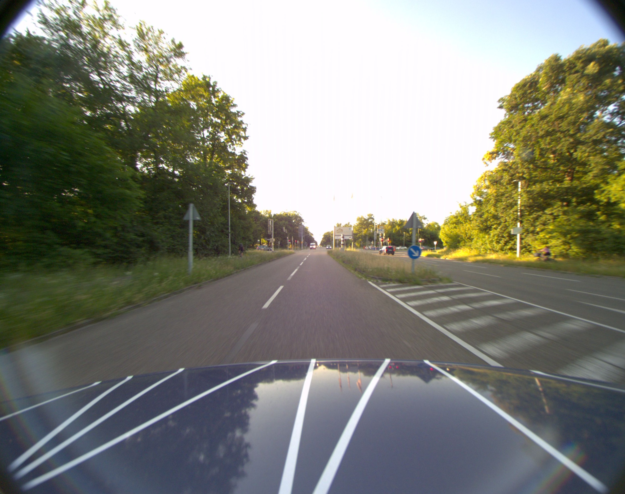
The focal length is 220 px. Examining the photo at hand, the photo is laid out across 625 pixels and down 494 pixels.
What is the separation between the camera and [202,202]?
2034 centimetres

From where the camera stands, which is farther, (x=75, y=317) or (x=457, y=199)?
(x=457, y=199)

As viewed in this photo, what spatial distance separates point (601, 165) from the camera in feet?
63.3

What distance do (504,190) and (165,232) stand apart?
35.4 meters

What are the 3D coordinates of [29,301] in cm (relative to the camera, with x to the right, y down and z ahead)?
(-571, 104, 440)

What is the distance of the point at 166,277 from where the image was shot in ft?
27.6

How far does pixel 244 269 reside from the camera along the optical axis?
15.1 meters

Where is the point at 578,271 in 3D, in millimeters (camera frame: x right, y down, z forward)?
(16911, 1396, 13997)

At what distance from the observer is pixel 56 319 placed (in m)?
4.39

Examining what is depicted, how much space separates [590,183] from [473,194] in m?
13.6

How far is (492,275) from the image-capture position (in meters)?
12.5

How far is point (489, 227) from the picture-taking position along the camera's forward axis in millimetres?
28083

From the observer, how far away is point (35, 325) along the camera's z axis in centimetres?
387

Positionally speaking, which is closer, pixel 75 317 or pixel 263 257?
pixel 75 317

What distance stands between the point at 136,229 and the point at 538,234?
3460cm

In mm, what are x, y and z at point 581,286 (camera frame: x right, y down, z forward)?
(11828, 1641, 9677)

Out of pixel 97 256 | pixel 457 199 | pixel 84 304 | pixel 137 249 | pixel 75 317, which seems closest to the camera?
pixel 75 317

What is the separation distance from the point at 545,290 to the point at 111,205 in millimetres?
18349

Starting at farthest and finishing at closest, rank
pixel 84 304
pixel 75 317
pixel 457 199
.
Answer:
pixel 457 199
pixel 84 304
pixel 75 317

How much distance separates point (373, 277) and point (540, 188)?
24.7 m

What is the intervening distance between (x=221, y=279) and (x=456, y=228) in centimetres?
4630

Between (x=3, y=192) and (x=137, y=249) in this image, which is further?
(x=137, y=249)

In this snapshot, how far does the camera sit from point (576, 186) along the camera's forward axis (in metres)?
21.2
